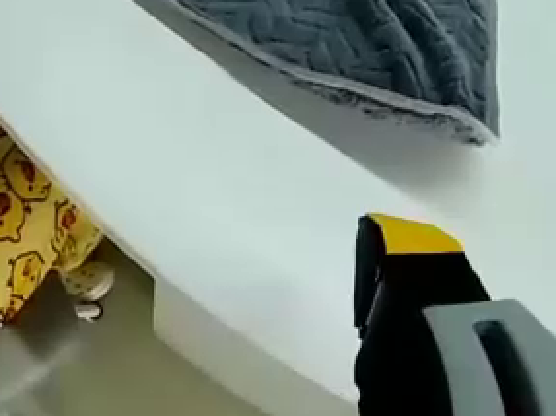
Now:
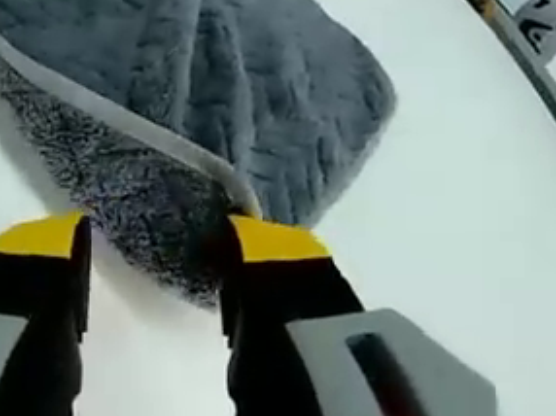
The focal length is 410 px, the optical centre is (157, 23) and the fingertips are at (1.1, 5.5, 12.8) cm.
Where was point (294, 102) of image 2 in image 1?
out of view
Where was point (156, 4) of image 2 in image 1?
out of view
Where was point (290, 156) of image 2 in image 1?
[455, 12]
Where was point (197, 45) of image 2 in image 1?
out of view
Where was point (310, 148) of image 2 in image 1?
[462, 2]
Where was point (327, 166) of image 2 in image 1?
[477, 9]
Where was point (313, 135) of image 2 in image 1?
out of view
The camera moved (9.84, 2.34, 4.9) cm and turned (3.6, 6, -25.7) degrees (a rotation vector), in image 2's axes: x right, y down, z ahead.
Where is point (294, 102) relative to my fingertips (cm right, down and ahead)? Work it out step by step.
In image 1: out of view, so can't triangulate
Estimated depth ~ 24.7 cm
Right of the camera ~ 8.7 cm
Down from the camera ~ 5.0 cm
From the fingertips = (right, down, depth) - fingertips = (8.7, 5.0, 24.7) - (1.1, 5.5, 12.8) = (7.6, -0.5, 11.9) cm
Between the fingers? no
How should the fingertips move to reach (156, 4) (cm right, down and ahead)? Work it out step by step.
In image 1: out of view, so can't triangulate
Estimated depth ~ 24.5 cm
Right of the camera = (x - centre x) * depth / focal length = (156 - 157) * 24.5 / 410 = -0.1 cm
Down from the camera = (y - centre y) * depth / focal length = (4 - 23) * 24.5 / 410 = -1.1 cm
From the fingertips = (right, down, depth) - fingertips = (-0.1, -1.1, 24.5) - (1.1, 5.5, 12.8) = (-1.2, -6.6, 11.7) cm
Between the fingers? no
